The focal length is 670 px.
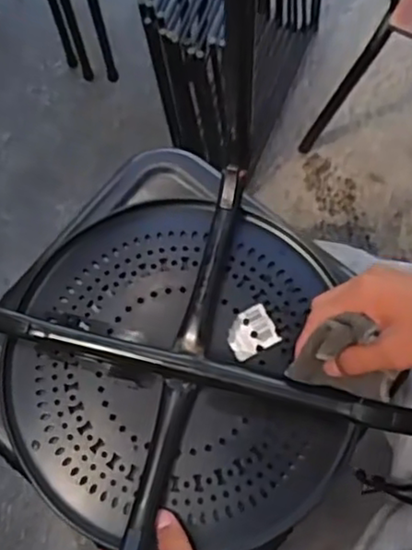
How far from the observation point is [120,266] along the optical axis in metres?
0.559

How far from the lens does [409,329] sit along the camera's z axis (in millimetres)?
456

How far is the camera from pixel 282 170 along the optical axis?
139.4cm

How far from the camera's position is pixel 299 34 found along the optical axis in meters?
1.481

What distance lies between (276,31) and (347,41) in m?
0.161

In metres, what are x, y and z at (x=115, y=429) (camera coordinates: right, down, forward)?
(-0.072, 0.122, 0.519)

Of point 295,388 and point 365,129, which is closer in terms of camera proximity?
point 295,388

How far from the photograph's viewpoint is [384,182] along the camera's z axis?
4.565 ft

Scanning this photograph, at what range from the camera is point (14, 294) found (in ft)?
1.784

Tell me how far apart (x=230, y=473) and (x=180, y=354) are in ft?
0.323

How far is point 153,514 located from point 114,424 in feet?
0.245

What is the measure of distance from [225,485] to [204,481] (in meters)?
0.016

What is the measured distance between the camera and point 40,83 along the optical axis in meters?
1.473

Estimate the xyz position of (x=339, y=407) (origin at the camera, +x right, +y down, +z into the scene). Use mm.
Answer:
(100, 101, 506)

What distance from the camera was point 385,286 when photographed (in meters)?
0.471

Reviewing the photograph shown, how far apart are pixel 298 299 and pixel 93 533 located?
245mm

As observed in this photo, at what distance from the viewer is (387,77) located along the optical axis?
147.2 centimetres

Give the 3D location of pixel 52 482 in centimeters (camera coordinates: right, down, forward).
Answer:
(-12.0, 16.2, 51.1)

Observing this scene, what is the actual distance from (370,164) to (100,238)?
95.3 cm
